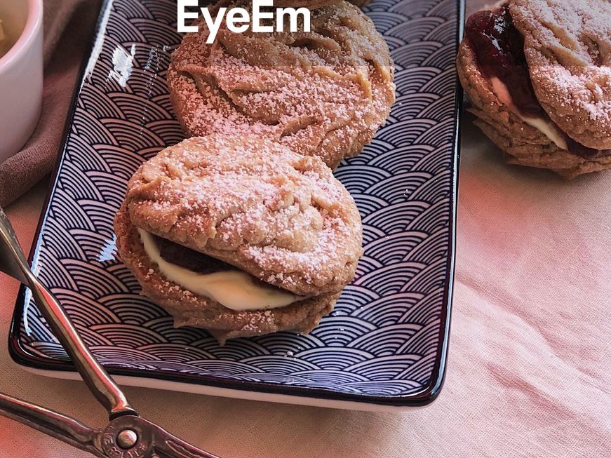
est. distance the cream filling at 219,284 to the rectangular ceramic tray at 382,177 - 7.7 cm
the cream filling at 219,284 camera depth - 40.6 cm
viewer distance to the cookie on tray at 238,235 - 40.2 cm
estimated 3D distance, pixel 416,41 to the jam filling at 510,66 - 4.5 cm
the rectangular ceramic tray at 382,177 camera range - 46.4 cm
the jam filling at 510,66 z-depth - 46.9 cm
